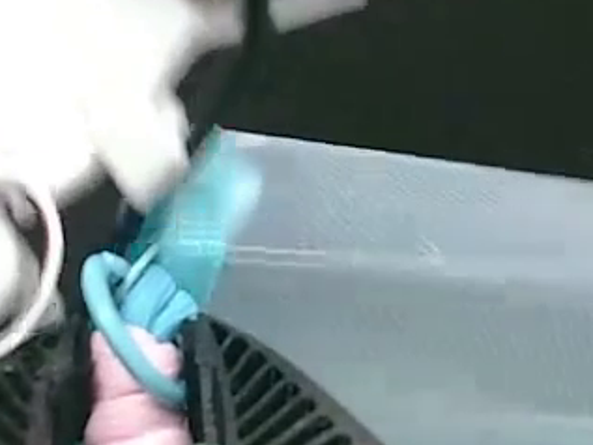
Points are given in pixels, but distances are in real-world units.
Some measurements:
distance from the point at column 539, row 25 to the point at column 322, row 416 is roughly 321 mm
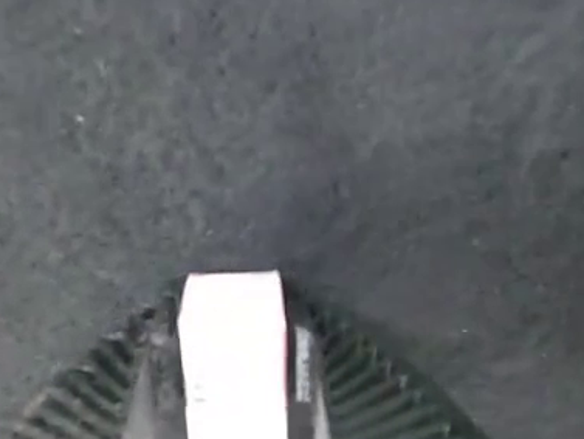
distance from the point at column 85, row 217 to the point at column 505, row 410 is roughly 82 mm
